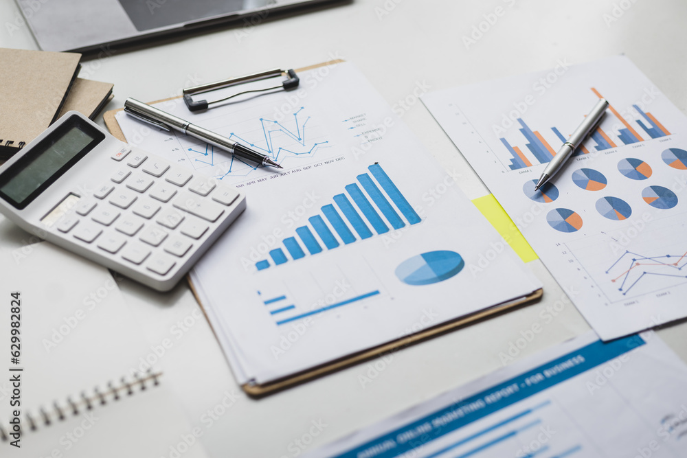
Q1. Which sits in front relative to the camera, the silver pen at (x=193, y=130) or the spot at pixel (x=393, y=326)?
1. the silver pen at (x=193, y=130)
2. the spot at pixel (x=393, y=326)
A1. 2

Q2. If I'm looking through this camera, how far away is the metal clip on clipboard at (x=238, y=81)?
1. 45.4 inches
2. 26.0 inches
A2. 2

Q3. What's the distance to the clipboard at (x=357, y=355) from the camera position?
1. 19.6 inches
2. 10.2 inches
A3. 1

Q4. Which one is closer up, the spot at pixel (x=128, y=342) or the spot at pixel (x=606, y=38)?
1. the spot at pixel (x=128, y=342)
2. the spot at pixel (x=606, y=38)
A4. 1

Q5. What's the range from the camera to the spot at pixel (x=229, y=37)?
1. 15.6 inches
2. 8.5 inches
3. 28.5 inches
4. 4.6 inches
A5. 3

Q6. Estimate the distance that separates the clipboard at (x=357, y=355) and the silver pen at (x=193, y=130).
1. 6.0 inches
2. 9.6 inches
A6. 2

